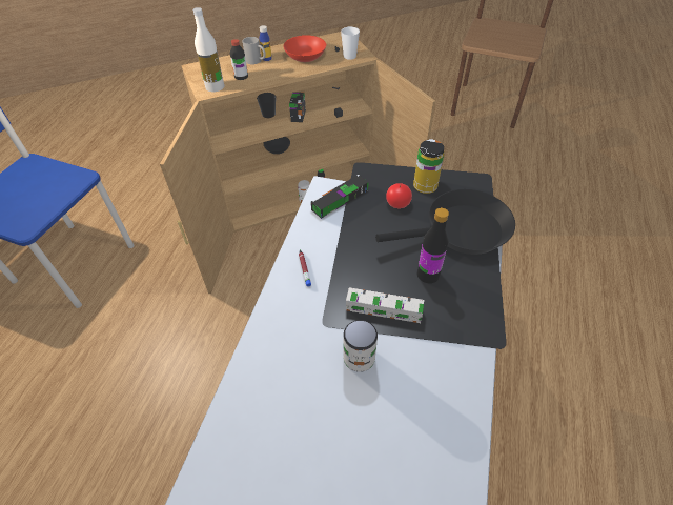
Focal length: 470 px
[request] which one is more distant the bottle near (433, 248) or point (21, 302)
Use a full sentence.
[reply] In terms of distance to the camera, between the bottle near (433, 248) and point (21, 302) the larger belongs to point (21, 302).
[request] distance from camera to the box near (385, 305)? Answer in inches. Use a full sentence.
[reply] Relative to the camera, the box near (385, 305) sits at a depth of 45.0 in.
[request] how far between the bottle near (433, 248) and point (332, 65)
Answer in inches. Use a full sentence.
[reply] A string stretched from the bottle near (433, 248) to point (332, 65) would measure 47.2 in.
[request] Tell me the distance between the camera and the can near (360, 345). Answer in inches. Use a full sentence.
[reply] Along the camera's viewing axis, the can near (360, 345) is 39.5 in out.
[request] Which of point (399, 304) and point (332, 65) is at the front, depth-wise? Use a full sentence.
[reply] Of point (399, 304) and point (332, 65), the one in front from the camera's view is point (399, 304).
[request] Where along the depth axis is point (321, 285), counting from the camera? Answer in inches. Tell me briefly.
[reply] Point (321, 285) is at a depth of 48.9 in.
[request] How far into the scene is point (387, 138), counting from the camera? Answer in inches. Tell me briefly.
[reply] Looking through the camera, point (387, 138) is about 87.5 in away.
